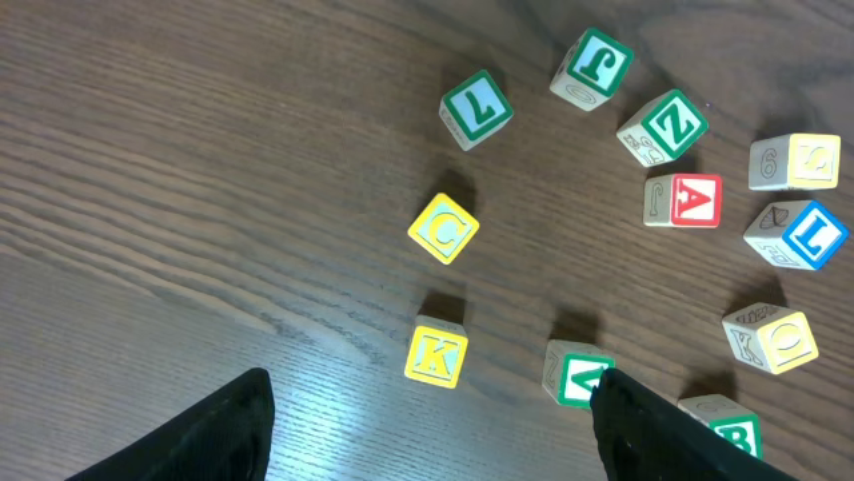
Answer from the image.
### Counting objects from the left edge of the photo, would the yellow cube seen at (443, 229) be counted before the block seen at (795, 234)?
yes

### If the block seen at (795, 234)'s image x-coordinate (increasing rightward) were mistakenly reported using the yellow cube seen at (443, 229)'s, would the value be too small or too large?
too small

